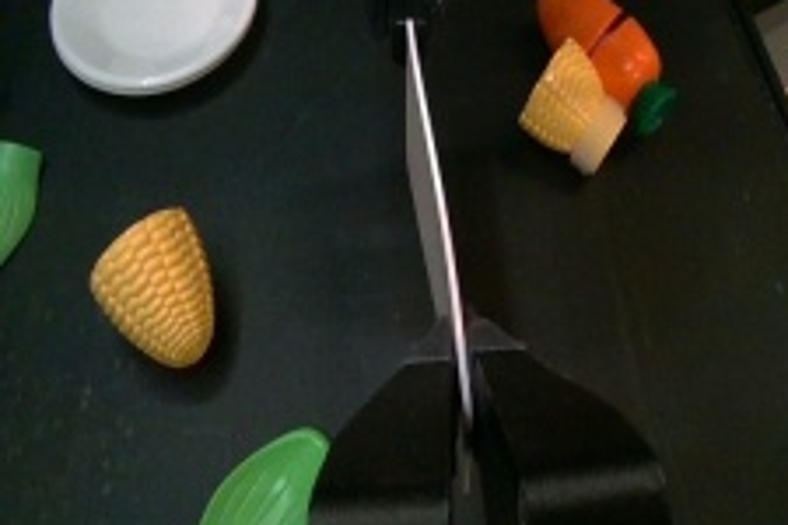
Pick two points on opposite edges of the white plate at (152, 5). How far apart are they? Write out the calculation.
Physical span ≈ 10.4 cm
Edges: (54, 5), (253, 5)
Apparent span = 253 - 54 = 199 px
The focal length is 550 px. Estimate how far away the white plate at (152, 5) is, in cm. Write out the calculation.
Distance from the camera = focal length × physical span / apparent span = 550 × 10.4 / 199 = 28.7 cm
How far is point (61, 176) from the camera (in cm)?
26.5
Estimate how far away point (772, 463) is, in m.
0.23
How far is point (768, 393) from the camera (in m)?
0.24
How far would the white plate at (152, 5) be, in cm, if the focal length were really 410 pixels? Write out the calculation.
Distance from the camera = focal length × physical span / apparent span = 410 × 10.4 / 199 = 21.4 cm
